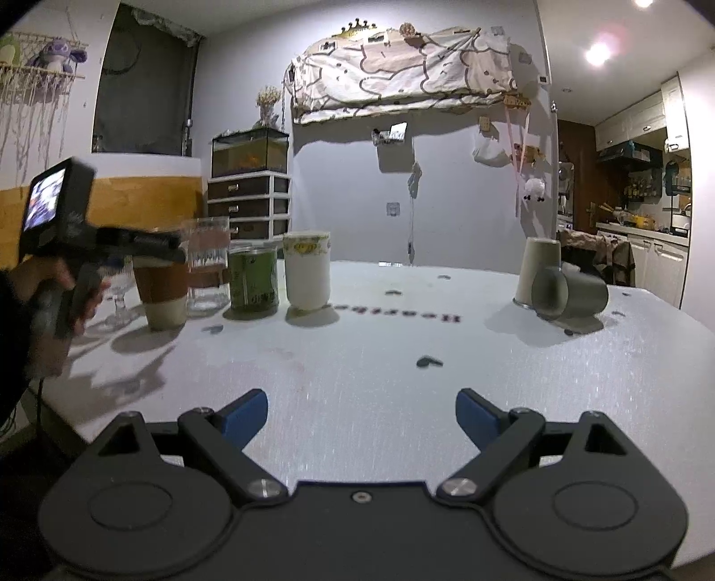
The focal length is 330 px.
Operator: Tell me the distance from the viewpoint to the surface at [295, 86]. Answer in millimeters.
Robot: Approx. 1197 millimeters.
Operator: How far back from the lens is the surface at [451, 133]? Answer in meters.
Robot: Approx. 1.152 meters.
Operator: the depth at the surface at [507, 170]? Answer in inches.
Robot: Approx. 44.5 inches.
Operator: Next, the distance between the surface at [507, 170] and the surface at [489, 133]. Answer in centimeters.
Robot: Approx. 16.3 centimeters.
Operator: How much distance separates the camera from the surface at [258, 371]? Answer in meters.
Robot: Approx. 0.279 meters.
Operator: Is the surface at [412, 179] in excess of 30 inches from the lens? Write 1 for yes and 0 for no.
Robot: 1
